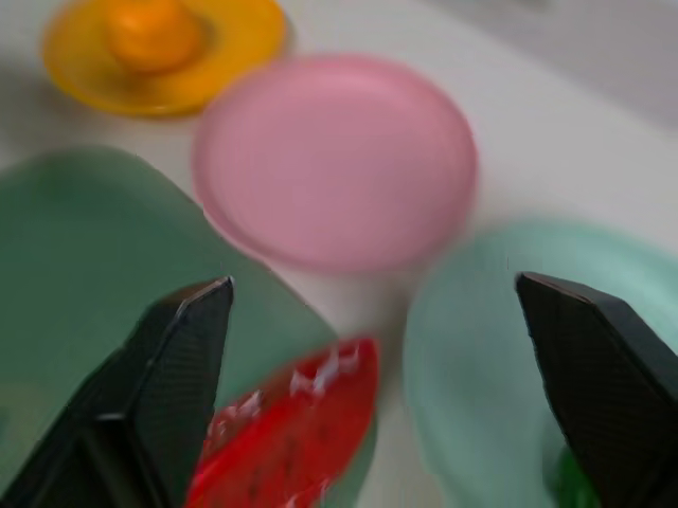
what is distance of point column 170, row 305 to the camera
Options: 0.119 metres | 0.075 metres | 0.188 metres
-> 0.075 metres
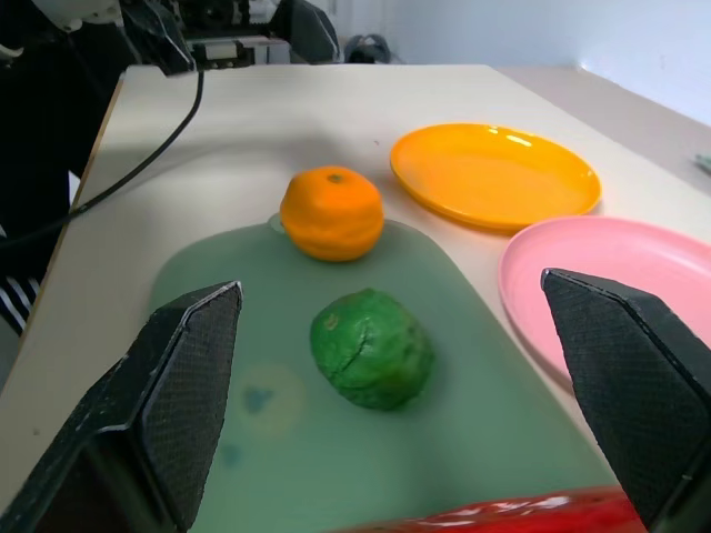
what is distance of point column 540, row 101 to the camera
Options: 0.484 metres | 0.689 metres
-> 0.689 metres
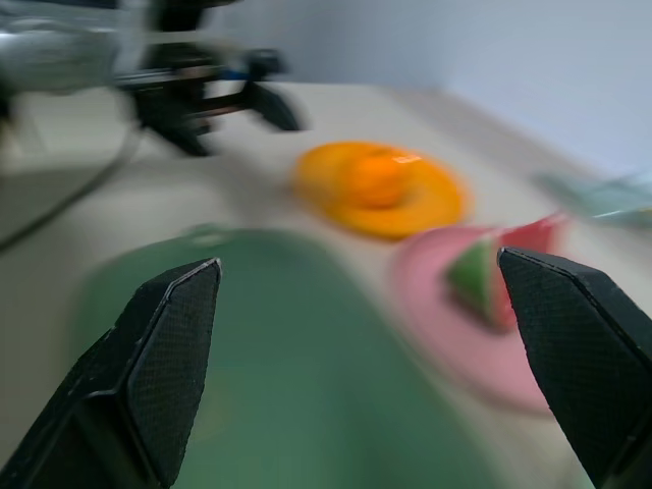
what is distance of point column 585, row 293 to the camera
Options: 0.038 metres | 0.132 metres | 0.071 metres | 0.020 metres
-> 0.071 metres
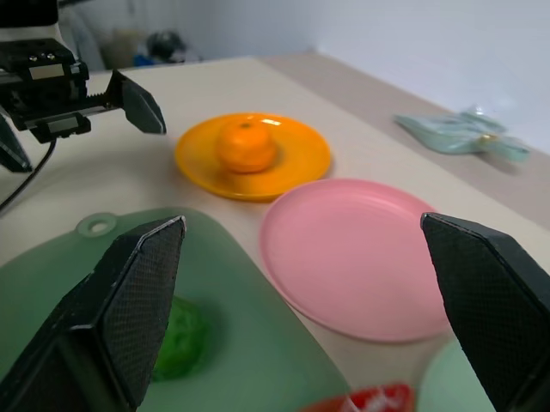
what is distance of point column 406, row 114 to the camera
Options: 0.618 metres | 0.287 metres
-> 0.618 metres
